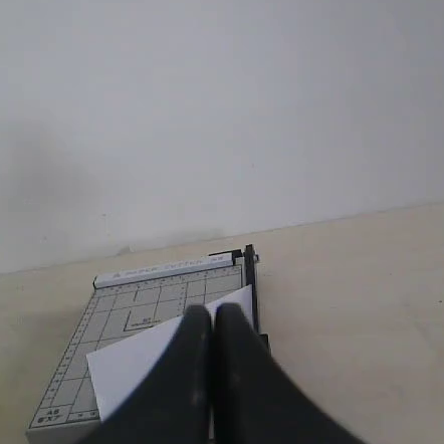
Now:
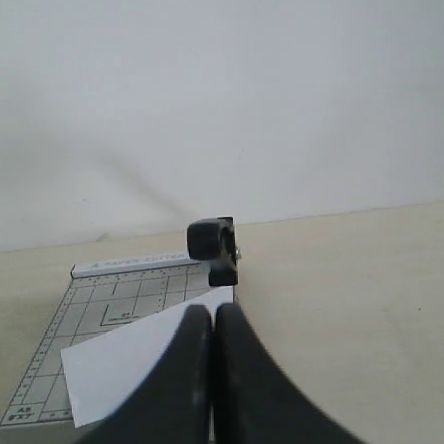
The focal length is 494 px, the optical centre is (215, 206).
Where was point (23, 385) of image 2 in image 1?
[51, 389]
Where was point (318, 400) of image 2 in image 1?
[341, 394]
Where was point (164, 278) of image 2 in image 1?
[183, 284]
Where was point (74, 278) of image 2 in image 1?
[96, 288]
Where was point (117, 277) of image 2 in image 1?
[137, 285]
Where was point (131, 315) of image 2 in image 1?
[152, 320]
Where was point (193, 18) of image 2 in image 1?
[201, 32]
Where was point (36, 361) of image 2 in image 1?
[63, 366]
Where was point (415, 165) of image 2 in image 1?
[428, 163]
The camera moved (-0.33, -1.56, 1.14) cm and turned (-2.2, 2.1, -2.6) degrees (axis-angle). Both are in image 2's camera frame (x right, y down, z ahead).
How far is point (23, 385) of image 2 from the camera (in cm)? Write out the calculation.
In image 1: (51, 389)
Lens distortion: small
With the camera's turn undone = (51, 389) rotated by (2.2, -2.1, 2.6) degrees = (25, 362)
Shift in y = 362 - 385 = -23 px
Pixels from centre = 362 - 206 = 156 px
Depth = (focal length × move down - pixels from centre × move ahead) / shift = (494 × (-1.56) - 156 × 1.14) / (-23) = (-770.64 - 177.84) / (-23) = -948.48 / (-23) = 41.2 cm
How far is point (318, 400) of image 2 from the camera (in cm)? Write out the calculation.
In image 1: (341, 394)
Lens distortion: small
With the camera's turn undone = (341, 394) rotated by (2.2, -2.1, 2.6) degrees = (312, 376)
Shift in y = 376 - 400 = -24 px
Pixels from centre = 376 - 206 = 170 px
Depth = (focal length × move down - pixels from centre × move ahead) / shift = (494 × (-1.56) - 170 × 1.14) / (-24) = (-770.64 - 193.8) / (-24) = -964.44 / (-24) = 40.2 cm
